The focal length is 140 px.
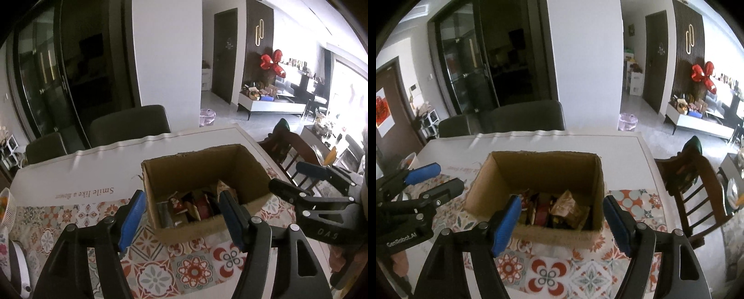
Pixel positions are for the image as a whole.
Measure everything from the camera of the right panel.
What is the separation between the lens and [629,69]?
8.601 feet

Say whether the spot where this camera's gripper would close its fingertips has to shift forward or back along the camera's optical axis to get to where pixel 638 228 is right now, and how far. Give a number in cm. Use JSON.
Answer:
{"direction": "back", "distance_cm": 6.0}

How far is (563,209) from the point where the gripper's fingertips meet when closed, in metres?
0.16

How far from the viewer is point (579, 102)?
4.060 ft

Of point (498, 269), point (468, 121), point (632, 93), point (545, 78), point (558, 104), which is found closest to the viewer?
point (498, 269)

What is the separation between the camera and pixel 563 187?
332 millimetres

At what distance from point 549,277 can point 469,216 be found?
0.912 feet

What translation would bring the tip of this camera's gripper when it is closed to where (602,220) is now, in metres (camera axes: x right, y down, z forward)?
(0.052, 0.045, 0.041)

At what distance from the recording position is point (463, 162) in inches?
20.04

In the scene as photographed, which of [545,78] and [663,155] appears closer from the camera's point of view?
[545,78]

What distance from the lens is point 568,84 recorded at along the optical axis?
1130 mm

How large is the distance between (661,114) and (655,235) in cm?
273.5

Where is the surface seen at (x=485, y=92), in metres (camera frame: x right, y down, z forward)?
(-0.880, -0.756, 1.327)

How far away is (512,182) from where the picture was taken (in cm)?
34.9

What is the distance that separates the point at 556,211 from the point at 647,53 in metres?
3.44

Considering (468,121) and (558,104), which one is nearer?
(558,104)

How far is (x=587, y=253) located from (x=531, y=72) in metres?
1.54

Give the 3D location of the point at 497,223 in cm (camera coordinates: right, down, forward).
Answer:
(-4.2, 4.2, 7.7)

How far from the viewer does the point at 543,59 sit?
1081 mm

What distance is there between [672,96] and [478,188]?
2562mm

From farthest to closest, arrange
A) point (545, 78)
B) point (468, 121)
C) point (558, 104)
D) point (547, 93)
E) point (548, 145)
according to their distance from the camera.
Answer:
point (547, 93) > point (545, 78) > point (468, 121) > point (558, 104) > point (548, 145)

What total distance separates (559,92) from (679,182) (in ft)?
3.76

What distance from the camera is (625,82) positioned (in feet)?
9.65

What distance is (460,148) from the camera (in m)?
0.59

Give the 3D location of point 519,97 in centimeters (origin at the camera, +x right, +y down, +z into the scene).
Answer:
(-48.6, -69.5, 145.7)

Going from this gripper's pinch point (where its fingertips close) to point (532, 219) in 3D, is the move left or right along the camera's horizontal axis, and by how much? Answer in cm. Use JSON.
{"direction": "left", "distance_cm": 6.6}
